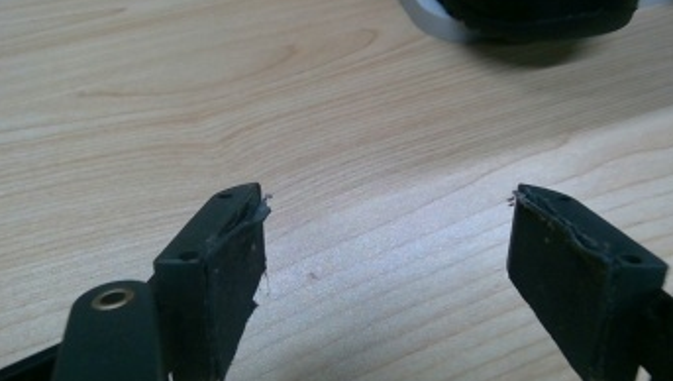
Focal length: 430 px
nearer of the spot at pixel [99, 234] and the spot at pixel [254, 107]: the spot at pixel [99, 234]
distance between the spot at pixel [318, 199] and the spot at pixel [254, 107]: 6 cm
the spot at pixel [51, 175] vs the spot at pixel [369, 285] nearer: the spot at pixel [369, 285]
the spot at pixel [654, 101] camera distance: 19 cm
